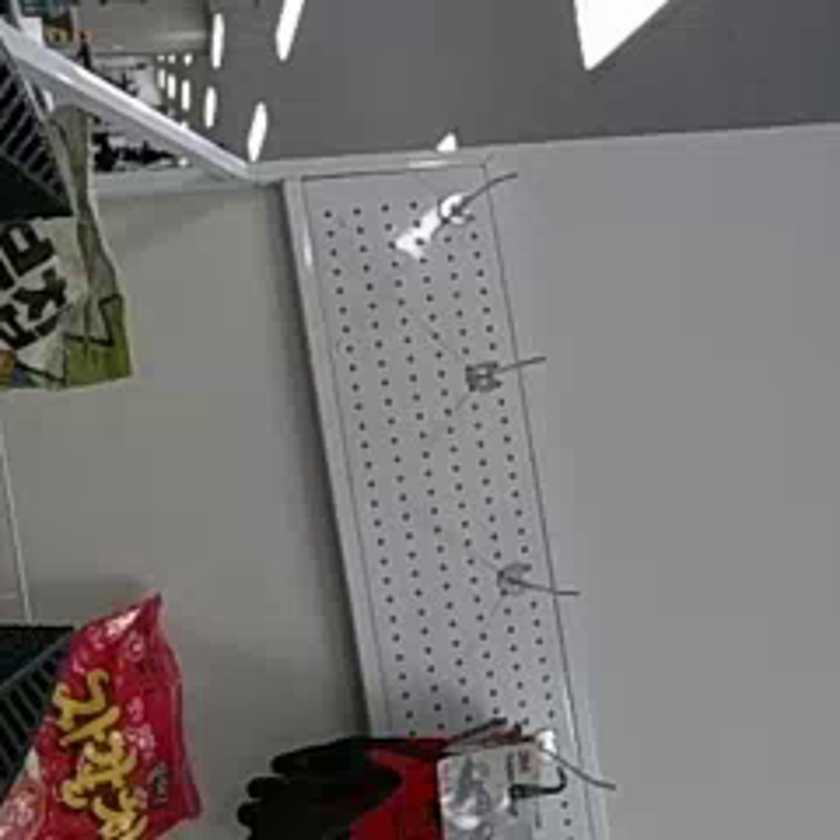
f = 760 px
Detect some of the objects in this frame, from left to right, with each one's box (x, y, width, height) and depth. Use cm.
- red black glove: [238, 738, 206, 102], 55.5 cm
- white pegboard: [287, 168, 305, 598], 65.1 cm
- metal pegboard hook: [392, 172, 126, 90], 66.2 cm
- metal pegboard hook: [466, 357, 80, 35], 66.5 cm
- metal pegboard hook: [497, 564, 84, 34], 66.0 cm

